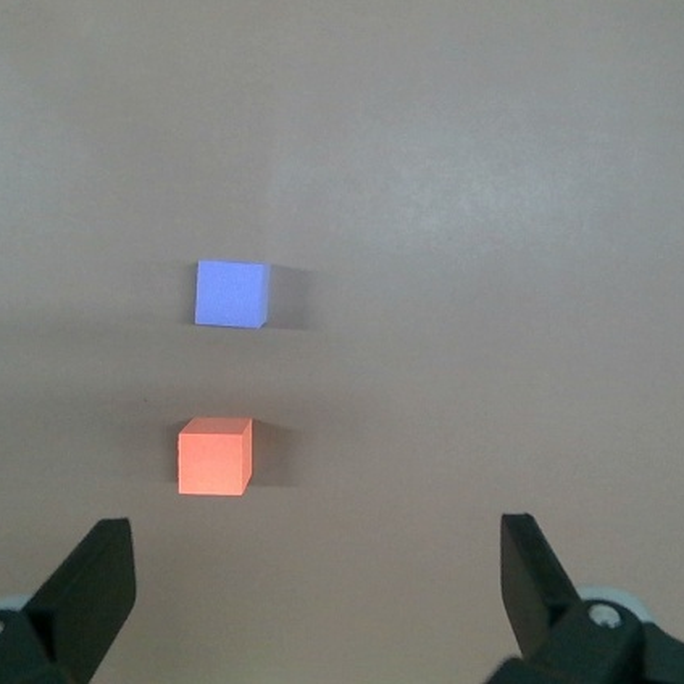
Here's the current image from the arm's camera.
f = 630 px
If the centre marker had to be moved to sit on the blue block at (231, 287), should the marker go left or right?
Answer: Left
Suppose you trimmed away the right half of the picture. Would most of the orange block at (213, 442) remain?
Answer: Yes
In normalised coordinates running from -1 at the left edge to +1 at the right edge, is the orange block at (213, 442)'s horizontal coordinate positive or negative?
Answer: Negative
